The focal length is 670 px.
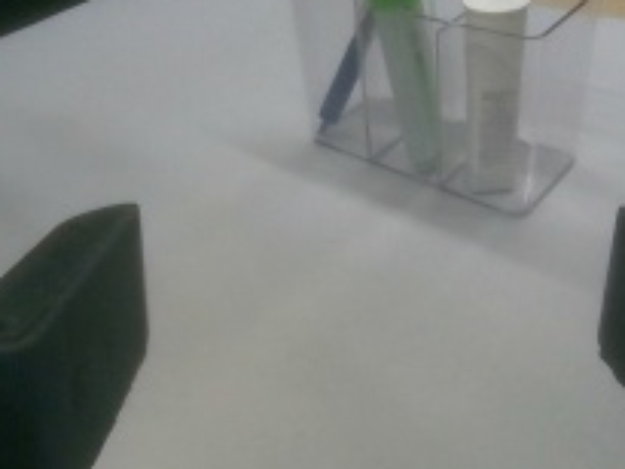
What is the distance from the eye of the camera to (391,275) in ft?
0.908

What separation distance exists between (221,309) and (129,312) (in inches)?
7.77

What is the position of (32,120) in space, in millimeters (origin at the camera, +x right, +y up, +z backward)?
(-179, 73, -418)

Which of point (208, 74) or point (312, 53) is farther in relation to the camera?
point (208, 74)

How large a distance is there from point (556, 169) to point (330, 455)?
0.546 ft

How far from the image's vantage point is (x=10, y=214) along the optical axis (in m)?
0.341

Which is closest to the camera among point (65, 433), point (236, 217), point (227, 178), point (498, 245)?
point (65, 433)

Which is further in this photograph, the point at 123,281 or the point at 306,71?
the point at 306,71

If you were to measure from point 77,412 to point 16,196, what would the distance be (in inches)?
12.65

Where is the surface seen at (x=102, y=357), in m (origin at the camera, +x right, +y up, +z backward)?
(-0.022, -0.013, -0.070)

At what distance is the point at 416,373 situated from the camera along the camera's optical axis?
0.782ft

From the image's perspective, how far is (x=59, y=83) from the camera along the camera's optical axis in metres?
0.454

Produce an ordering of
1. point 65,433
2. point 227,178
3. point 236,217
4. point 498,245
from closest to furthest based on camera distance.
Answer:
point 65,433 → point 498,245 → point 236,217 → point 227,178

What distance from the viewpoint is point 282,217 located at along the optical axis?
0.314m

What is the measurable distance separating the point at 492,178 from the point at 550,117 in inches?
1.42

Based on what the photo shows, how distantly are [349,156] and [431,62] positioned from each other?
0.281 ft

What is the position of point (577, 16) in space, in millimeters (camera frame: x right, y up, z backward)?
(103, 85, -253)

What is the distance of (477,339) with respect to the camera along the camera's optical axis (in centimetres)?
24.6

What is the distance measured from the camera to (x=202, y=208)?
327 millimetres

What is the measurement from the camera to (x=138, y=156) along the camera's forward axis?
14.57 inches

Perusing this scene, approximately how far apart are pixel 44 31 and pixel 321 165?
31.7 centimetres

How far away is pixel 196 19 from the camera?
512 millimetres

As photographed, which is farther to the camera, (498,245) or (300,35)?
(300,35)
